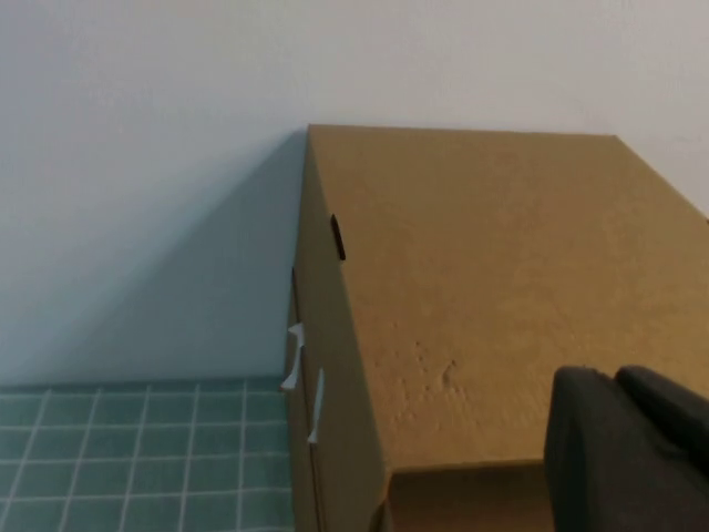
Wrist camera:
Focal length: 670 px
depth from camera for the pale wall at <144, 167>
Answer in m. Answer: 0.546 m
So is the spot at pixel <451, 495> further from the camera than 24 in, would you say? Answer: no
